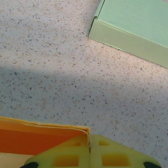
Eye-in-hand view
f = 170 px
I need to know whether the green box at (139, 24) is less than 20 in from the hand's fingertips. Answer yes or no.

yes

